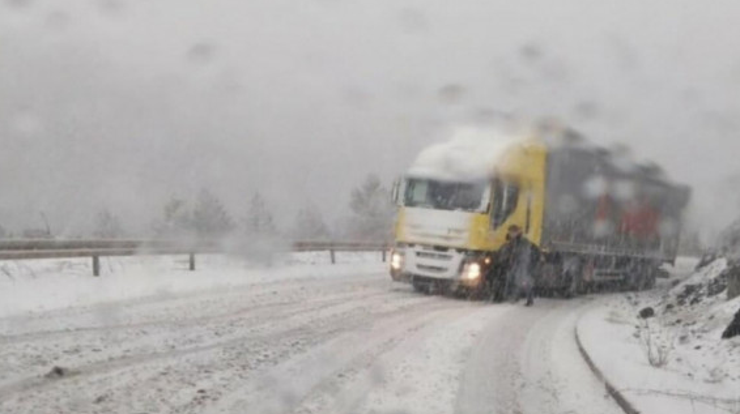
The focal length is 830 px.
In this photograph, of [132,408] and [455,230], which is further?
[455,230]

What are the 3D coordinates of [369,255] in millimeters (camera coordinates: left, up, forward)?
(22, -1981, 34129)

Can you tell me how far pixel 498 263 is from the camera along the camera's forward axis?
1843cm

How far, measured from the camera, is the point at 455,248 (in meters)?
18.0

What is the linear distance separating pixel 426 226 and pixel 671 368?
9470mm

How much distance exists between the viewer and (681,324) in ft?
42.6

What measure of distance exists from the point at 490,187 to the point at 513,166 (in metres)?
0.75

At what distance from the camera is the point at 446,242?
18.1 meters

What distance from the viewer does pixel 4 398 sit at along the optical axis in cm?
659

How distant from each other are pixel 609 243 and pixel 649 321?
9.06m

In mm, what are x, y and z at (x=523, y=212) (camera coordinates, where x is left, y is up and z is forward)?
(-3512, -119, 18939)

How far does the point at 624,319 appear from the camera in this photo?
15.5 metres

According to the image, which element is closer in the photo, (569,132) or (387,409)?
(387,409)

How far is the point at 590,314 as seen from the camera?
16.4m

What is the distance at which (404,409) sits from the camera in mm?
7019

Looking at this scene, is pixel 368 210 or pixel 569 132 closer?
pixel 569 132

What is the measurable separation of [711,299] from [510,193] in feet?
17.9

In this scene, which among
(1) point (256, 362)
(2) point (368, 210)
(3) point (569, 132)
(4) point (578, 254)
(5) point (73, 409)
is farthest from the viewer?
(2) point (368, 210)

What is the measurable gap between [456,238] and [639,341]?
21.9 ft

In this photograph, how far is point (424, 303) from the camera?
648 inches

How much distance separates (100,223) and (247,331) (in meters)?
37.0

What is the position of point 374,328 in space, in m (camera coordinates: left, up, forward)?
(-0.07, -1.76, 12.06)

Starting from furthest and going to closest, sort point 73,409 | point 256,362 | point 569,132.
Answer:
point 569,132 → point 256,362 → point 73,409
